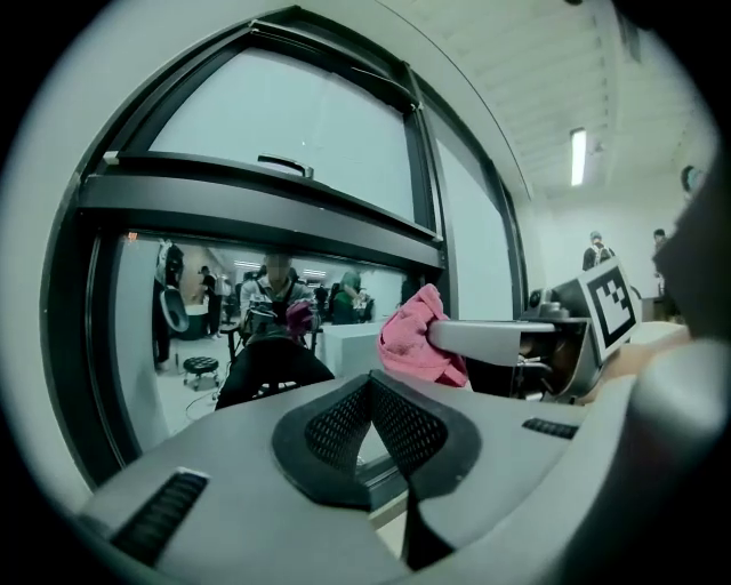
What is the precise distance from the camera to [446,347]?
0.134 meters

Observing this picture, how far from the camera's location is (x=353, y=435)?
84 millimetres

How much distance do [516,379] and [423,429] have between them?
0.409ft

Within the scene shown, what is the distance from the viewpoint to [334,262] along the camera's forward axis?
37.9 centimetres

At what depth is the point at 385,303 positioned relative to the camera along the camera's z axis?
46.9cm

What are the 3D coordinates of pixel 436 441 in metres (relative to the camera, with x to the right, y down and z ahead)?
(0.027, 0.060, 0.053)

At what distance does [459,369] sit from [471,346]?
0.027m

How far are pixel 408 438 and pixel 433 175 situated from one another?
0.698 metres

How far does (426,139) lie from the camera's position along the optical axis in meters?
0.543

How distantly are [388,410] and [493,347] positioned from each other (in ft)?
0.308

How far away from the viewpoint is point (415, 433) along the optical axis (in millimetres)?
65

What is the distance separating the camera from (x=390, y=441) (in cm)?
8.1

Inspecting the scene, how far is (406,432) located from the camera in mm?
70

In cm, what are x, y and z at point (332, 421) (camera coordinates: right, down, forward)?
(-1.6, 6.1, 6.8)

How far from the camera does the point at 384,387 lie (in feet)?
0.293

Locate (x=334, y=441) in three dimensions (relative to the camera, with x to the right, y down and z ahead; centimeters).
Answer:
(-1.7, 7.4, 6.8)

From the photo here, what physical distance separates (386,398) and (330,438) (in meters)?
0.037
